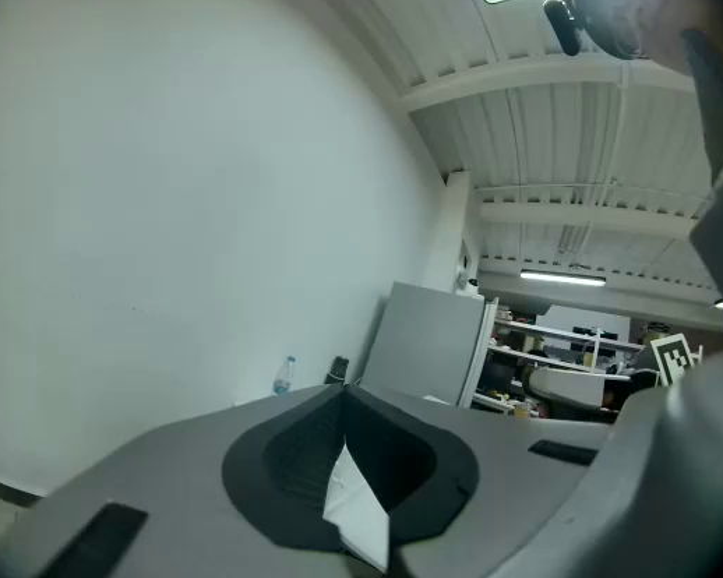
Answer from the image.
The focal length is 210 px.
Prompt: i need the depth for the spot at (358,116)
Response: 947 mm.

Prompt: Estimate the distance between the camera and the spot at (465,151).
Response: 1681 mm.

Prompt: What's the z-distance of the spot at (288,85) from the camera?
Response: 629 mm.

